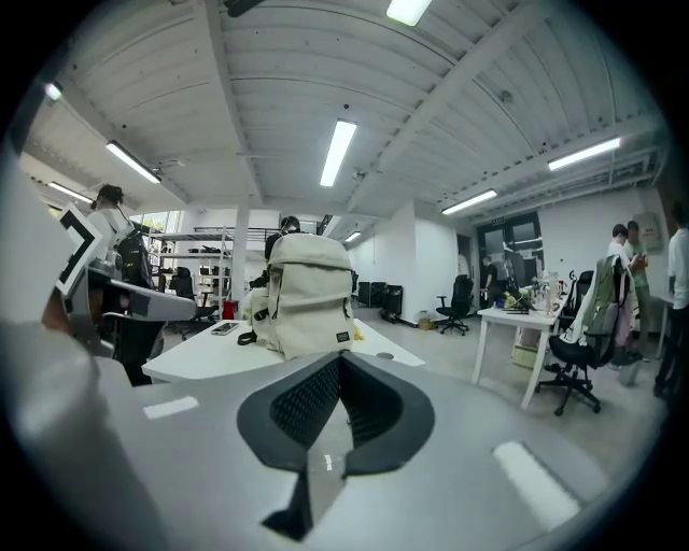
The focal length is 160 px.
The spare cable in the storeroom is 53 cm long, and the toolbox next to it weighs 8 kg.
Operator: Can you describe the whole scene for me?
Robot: This is a wide, round-edged view of a bright workspace with a white ceiling and long ceiling lights. A pale backpack stands on a white table in the middle, with black gripper jaws in front of it. There are desks and black office chairs around the room, and several people are standing to the left and right.
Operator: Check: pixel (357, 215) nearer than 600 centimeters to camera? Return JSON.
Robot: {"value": true}
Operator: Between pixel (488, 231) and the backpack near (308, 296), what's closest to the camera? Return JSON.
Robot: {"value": "backpack near (308, 296)"}
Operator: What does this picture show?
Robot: It shows an office or workshop seen past a dark gripper, with a light-coloured bag on a white table and people, desks and chairs around the room.
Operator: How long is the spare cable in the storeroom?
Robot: The spare cable is 53 cm long.
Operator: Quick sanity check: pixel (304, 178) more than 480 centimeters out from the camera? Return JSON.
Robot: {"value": false}
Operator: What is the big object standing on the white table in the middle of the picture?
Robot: It is a pale, off-white backpack.
